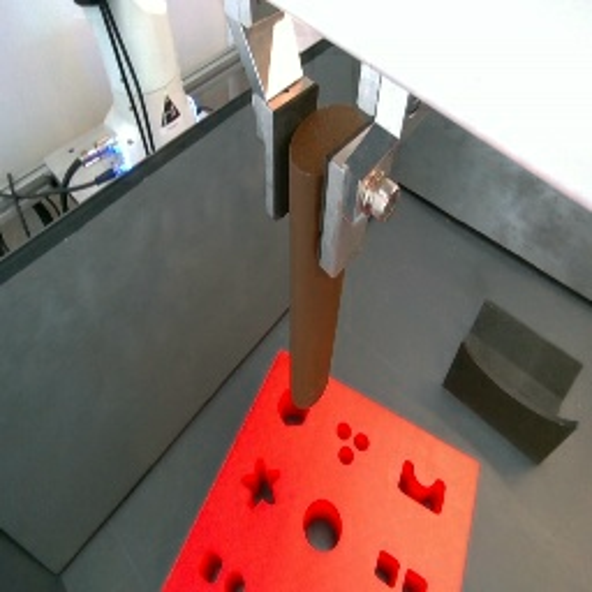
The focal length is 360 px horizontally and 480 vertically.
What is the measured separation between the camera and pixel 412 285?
1.777ft

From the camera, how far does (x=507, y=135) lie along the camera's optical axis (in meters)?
0.067

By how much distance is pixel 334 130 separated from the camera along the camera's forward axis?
13.4cm

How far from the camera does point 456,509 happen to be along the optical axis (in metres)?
0.340

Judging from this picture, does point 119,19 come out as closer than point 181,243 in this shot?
No

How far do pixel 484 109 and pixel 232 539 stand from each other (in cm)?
34.1

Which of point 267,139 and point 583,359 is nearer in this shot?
point 267,139

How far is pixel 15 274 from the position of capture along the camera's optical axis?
0.349 meters

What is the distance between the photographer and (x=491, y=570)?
0.359m

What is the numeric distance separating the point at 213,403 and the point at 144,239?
0.171m

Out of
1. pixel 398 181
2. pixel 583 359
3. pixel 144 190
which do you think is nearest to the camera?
pixel 144 190

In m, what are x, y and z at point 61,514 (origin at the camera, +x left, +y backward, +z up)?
(0.232, -0.366, -0.165)

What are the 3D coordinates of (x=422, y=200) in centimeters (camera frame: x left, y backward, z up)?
(-23.4, -63.7, 13.0)

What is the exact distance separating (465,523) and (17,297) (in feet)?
1.504

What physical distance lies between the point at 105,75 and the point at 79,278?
1.527 feet

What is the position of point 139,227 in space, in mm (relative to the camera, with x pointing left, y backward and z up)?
(171, -413, 61)

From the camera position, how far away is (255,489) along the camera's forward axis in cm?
38.2

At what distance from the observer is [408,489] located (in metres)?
0.375

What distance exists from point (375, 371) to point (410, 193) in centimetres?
29.3

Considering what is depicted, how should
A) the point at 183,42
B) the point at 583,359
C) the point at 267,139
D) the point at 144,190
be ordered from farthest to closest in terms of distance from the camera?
the point at 183,42 > the point at 583,359 > the point at 144,190 > the point at 267,139

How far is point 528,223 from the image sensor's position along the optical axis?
0.547 meters

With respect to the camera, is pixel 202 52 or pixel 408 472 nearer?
pixel 408 472

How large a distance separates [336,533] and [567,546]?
0.777 ft
